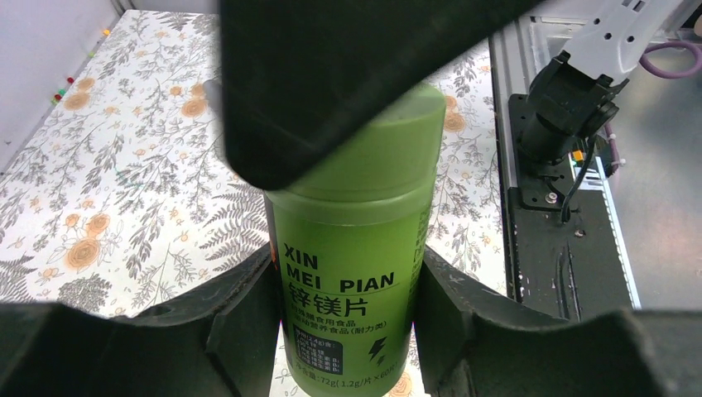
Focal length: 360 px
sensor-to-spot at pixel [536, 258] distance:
423 mm
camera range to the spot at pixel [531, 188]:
462 mm
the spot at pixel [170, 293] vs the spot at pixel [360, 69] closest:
the spot at pixel [360, 69]
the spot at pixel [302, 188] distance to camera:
83 mm
